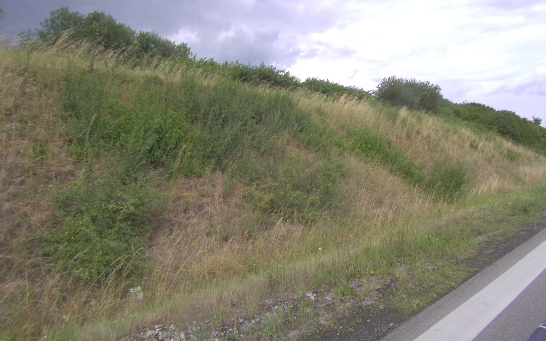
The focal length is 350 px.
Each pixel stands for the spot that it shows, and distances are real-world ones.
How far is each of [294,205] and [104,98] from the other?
4.99m

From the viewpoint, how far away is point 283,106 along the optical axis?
43.4 ft

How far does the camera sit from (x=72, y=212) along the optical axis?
209 inches

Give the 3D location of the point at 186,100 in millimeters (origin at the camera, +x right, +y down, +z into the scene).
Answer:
(-2552, -1998, 10283)

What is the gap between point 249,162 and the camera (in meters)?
8.96

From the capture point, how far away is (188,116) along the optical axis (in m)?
9.68

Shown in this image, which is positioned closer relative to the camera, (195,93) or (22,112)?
(22,112)

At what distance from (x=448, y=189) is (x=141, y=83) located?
35.3 feet

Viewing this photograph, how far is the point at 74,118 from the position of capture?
7.20m

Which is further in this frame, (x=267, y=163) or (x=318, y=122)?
(x=318, y=122)

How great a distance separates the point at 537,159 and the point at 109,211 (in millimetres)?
44484

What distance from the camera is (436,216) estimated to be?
9512mm

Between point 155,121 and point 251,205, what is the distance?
273cm

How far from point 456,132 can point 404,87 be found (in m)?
22.7

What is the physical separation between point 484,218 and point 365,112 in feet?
34.7

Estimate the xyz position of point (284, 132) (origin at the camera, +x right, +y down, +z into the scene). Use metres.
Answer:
(0.37, -1.20, 11.32)

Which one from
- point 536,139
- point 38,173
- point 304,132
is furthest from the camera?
point 536,139

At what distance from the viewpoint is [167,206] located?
6.60 meters

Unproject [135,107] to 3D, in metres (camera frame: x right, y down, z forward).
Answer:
(-3.38, -1.50, 8.54)

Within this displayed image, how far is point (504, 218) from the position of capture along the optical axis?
27.3 feet

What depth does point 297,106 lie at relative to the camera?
14.9m

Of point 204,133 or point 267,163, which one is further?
point 267,163

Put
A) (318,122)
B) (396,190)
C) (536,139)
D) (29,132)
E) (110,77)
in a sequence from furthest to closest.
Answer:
(536,139), (318,122), (396,190), (110,77), (29,132)
